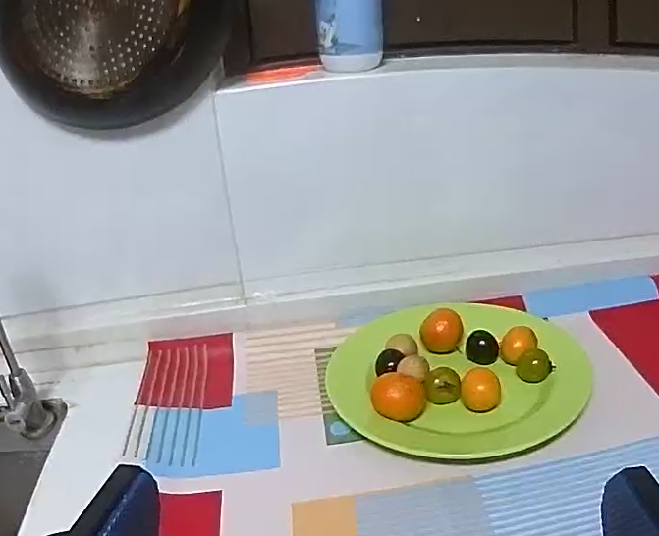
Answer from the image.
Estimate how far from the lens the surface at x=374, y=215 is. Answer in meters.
The surface at x=374, y=215 sits about 0.564 metres away.
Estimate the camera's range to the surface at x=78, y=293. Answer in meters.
Somewhere near 0.572 metres.
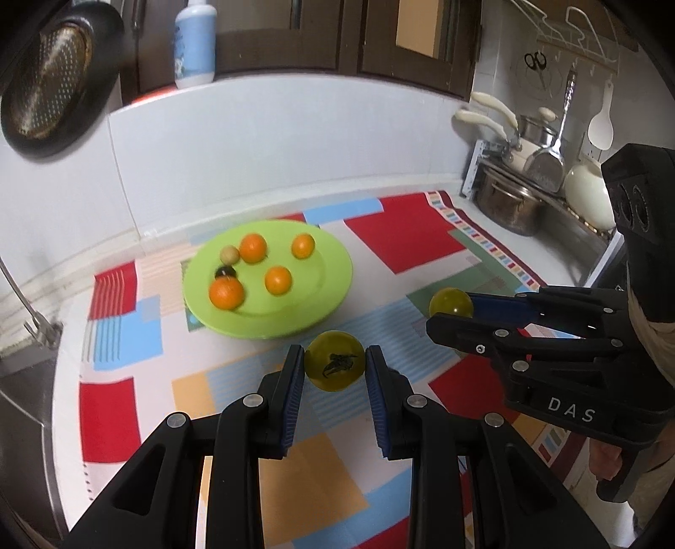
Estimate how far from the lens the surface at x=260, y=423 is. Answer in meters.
The surface at x=260, y=423 sits about 0.070 metres away.
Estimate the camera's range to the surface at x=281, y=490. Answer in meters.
Somewhere near 0.159 metres.
